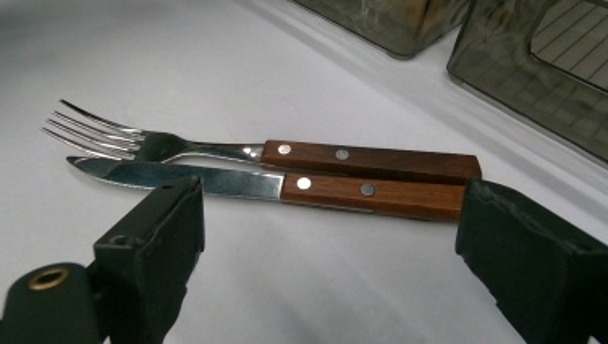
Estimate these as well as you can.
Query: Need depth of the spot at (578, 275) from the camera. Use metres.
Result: 0.063 m.
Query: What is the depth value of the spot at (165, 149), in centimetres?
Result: 17.1 cm.
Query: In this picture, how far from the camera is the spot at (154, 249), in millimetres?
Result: 65 mm.
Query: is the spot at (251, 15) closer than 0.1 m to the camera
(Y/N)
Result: N.
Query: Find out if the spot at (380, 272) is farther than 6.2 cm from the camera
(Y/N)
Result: Y.
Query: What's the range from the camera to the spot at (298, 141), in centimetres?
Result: 16.5 cm.
